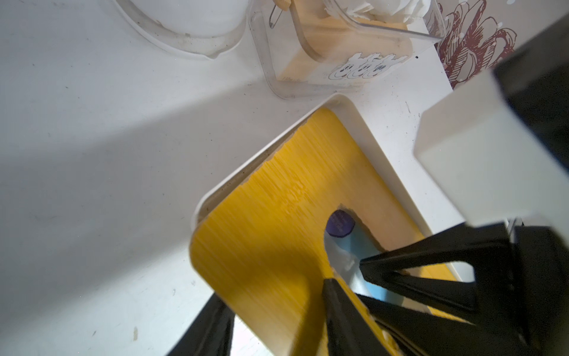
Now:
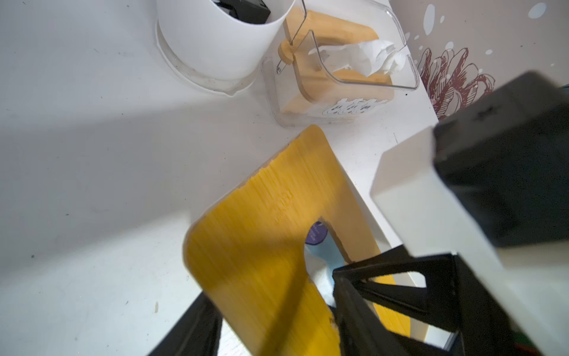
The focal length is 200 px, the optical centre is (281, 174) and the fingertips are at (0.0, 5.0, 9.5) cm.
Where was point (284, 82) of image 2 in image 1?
[279, 43]
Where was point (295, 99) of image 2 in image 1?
[295, 61]
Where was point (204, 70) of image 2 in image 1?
[176, 24]
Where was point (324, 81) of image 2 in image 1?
[332, 31]
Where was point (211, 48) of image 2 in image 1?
out of view
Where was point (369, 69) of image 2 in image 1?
[395, 5]
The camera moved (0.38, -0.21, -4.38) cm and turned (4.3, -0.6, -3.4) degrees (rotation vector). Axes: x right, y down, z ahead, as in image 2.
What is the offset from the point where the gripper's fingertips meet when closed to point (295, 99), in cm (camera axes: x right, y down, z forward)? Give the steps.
Same point in image 1: (295, 61)
Lens distortion: small
With the camera's turn undone = (295, 61) rotated by (-4.3, 0.6, 3.4) degrees = (303, 81)
Parallax in y = 81 - 99 = -18 px
Pixels from centre = 81 - 174 = -93 px
Depth = (focal length * move down - pixels from centre * move ahead) / parallax = (200 * (-0.21) - (-93) * (-4.38)) / (-18) = (-42 - 407.34) / (-18) = -449.34 / (-18) = 25.0 cm
Right of the camera ~ 1.8 cm
Down from the camera ~ -8.6 cm
From the fingertips = (right, down, depth) - fingertips = (1.8, -8.6, 25.0) - (0.0, 5.0, 9.5) = (1.8, -13.6, 15.5) cm
Between the fingers? no
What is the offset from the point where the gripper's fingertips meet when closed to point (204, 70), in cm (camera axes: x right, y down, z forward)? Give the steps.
Same point in image 1: (176, 24)
Lens distortion: small
With the camera's turn undone = (176, 24) rotated by (-4.3, 0.6, 3.4) degrees = (192, 41)
Parallax in y = 41 - 70 = -29 px
Pixels from centre = 41 - 174 = -133 px
Depth = (focal length * move down - pixels from centre * move ahead) / parallax = (200 * (-0.21) - (-133) * (-4.38)) / (-29) = (-42 - 582.54) / (-29) = -624.54 / (-29) = 21.5 cm
Right of the camera ~ -8.3 cm
Down from the camera ~ -10.5 cm
From the fingertips = (right, down, depth) - fingertips = (-8.3, -10.5, 21.5) - (0.0, 5.0, 9.5) = (-8.3, -15.5, 12.0) cm
Between the fingers? no
